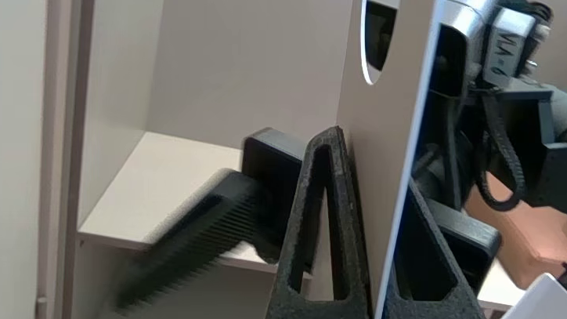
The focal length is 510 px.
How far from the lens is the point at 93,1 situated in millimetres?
736

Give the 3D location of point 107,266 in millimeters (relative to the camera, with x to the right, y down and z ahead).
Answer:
(-388, 236, 1125)

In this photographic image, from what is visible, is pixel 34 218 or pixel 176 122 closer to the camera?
pixel 34 218

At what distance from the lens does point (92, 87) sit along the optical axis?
2.652ft

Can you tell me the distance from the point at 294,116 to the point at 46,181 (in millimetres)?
731

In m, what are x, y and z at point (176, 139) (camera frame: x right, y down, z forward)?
(-0.285, -0.053, 1.361)

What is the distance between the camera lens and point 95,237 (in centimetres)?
90.0

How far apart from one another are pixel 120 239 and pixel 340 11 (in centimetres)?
75.5

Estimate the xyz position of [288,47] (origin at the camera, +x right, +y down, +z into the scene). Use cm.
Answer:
(1.3, -28.3, 128.6)

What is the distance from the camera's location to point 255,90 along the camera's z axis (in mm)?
1327

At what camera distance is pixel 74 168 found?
0.811m

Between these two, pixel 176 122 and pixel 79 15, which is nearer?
pixel 79 15

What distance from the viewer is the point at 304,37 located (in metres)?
1.279

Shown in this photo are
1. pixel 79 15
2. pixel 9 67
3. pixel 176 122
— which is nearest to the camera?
pixel 9 67

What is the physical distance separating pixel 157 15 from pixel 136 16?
190 millimetres

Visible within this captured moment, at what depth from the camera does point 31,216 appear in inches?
29.13

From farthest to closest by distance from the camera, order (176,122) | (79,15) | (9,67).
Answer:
(176,122), (79,15), (9,67)

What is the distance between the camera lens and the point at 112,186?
3.464 feet

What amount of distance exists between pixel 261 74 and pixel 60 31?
667 millimetres

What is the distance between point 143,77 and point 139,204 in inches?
13.04

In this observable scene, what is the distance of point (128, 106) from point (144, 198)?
20.3cm

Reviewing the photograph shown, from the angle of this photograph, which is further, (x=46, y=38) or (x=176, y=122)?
(x=176, y=122)

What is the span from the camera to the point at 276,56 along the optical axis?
1.293 metres
